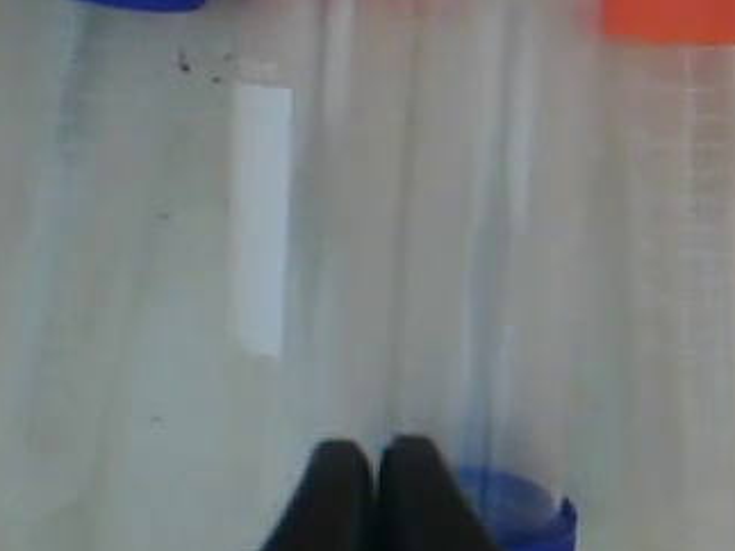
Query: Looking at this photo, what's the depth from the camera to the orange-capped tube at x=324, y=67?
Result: 19.5 centimeters.
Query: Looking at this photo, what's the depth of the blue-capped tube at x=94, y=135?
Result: 19.9 centimeters.
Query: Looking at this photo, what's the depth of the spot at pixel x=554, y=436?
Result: 21.1 centimeters.
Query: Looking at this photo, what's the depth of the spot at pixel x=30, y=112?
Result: 19.7 centimeters.
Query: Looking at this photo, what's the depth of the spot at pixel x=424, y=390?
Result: 21.0 centimeters.
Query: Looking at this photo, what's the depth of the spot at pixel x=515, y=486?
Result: 21.2 centimeters.
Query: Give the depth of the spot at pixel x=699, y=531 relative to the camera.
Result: 21.3 centimeters.
